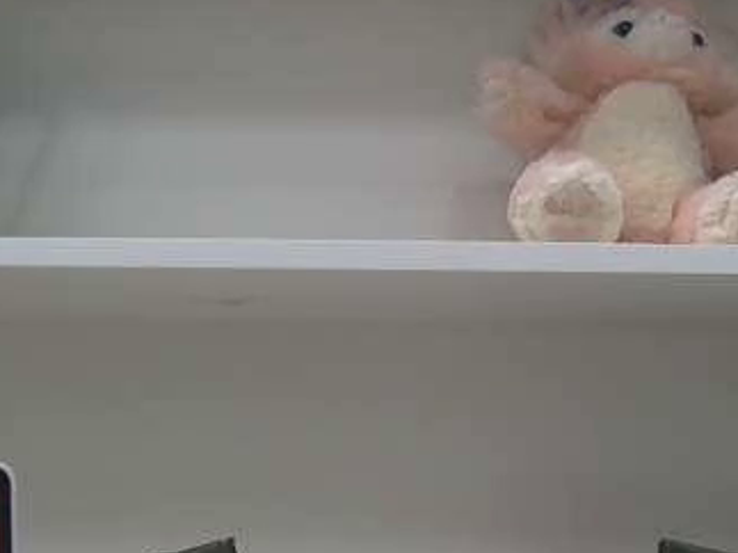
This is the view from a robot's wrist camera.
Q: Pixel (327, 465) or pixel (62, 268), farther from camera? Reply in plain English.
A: It's pixel (327, 465).
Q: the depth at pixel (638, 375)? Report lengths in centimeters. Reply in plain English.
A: Close to 75.0 centimeters.
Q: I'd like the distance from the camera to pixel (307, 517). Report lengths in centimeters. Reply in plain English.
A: The depth is 73.9 centimeters.
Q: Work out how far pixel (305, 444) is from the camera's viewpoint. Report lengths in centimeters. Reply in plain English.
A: Looks like 75.1 centimeters.
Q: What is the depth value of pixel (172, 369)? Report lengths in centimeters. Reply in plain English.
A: About 76.7 centimeters from the camera.
